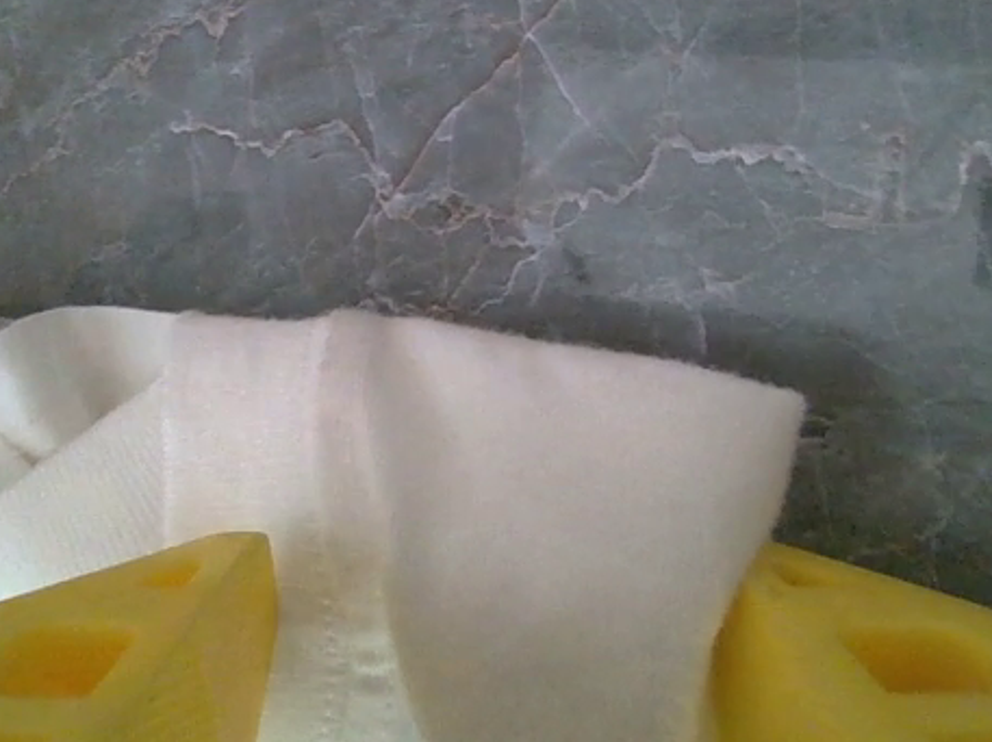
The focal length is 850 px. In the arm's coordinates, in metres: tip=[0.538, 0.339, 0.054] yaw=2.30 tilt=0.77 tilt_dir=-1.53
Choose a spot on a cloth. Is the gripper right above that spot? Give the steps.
Cloth: at (513, 526)
Spot straight below the gripper: (485, 572)
Error right in the picture ≈ 0.003 m
Error up in the picture ≈ 0.007 m
Picture right, in the arm's axes = (cos(yaw), sin(yaw)) = (cos(2.30), sin(2.30)) = (-0.666, 0.746)
Picture up, in the arm's axes = (-sin(yaw), cos(yaw)) = (-0.746, -0.666)
Move = error right × picture right + error up × picture up = 0.003 × (-0.666, 0.746) + 0.007 × (-0.746, -0.666) = (-0.007, -0.002) m
New position = tip + move = (0.538, 0.339) + (-0.007, -0.002) = (0.531, 0.337) m
Length of the move = √((-0.007)² + (-0.002)²) = 0.007 m
Lined up (within 0.02 m)? 0.007 < 0.02, so yes
